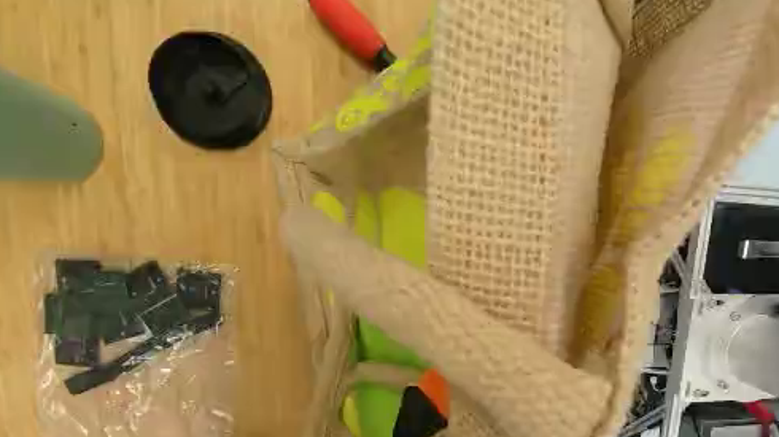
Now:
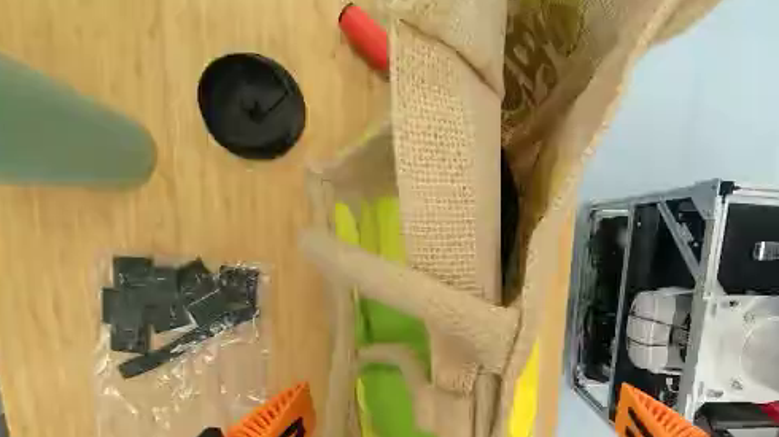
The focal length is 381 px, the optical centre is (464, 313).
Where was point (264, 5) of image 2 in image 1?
out of view
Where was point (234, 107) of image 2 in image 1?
[190, 91]
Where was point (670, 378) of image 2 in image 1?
[654, 377]
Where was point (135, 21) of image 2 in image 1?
out of view
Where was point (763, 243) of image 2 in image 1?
[747, 242]
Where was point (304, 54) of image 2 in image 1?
[270, 34]
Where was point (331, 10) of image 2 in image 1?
out of view
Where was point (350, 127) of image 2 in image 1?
[322, 116]
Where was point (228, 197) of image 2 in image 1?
[185, 193]
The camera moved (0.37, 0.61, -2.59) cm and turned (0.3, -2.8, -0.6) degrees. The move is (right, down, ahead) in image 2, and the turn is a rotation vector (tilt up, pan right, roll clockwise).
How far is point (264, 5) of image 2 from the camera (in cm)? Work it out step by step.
Same point in image 1: out of view, so can't triangulate
Depth by eye: about 33.6 cm
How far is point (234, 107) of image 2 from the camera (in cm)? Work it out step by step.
Same point in image 1: (190, 91)
Lens distortion: small
Without the rotation = (190, 91) rotated by (-0.3, 2.8, 0.6) degrees = (220, 98)
Shift in x = 220 - 234 = -14 px
Pixels from centre = 220 - 464 = -244 px
Depth = (focal length * move right - pixels from centre * move ahead) / shift = (381 * 0.37 - (-244) * (-2.59)) / (-14) = (140.97 - 631.96) / (-14) = -490.99 / (-14) = 35.1 cm
